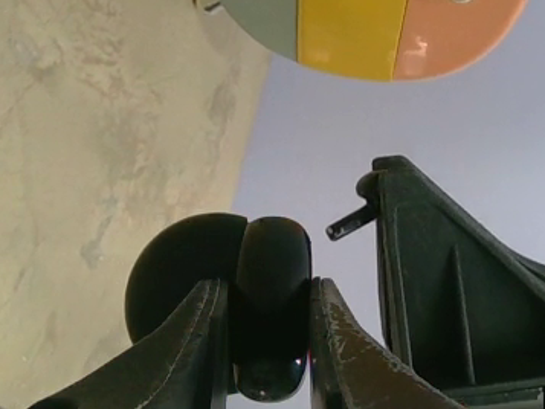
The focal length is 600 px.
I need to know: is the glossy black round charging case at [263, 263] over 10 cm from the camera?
yes
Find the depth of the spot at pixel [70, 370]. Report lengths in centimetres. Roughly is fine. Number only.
46
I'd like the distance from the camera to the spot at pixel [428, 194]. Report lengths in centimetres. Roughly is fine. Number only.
20
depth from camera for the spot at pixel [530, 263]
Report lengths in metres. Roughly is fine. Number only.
0.24
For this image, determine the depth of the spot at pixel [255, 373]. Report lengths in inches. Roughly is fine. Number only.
6
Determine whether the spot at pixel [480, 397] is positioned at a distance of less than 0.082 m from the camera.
no
